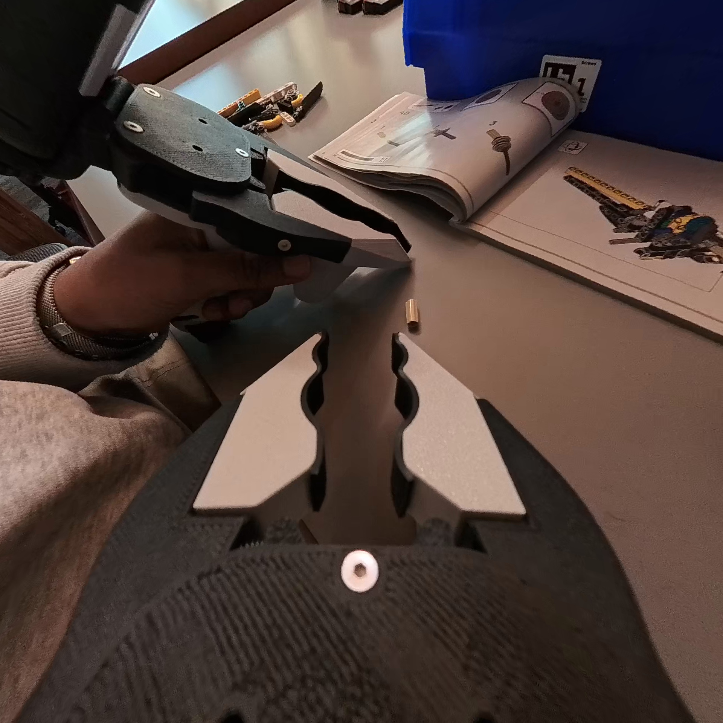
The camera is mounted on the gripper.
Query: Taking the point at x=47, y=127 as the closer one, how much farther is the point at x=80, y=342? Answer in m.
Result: 0.06
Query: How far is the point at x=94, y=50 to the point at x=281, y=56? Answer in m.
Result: 0.52
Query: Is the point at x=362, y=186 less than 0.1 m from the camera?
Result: nope
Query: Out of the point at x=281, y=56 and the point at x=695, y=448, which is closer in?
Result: point at x=695, y=448
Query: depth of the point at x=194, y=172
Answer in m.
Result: 0.11
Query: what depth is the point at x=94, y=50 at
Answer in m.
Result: 0.09
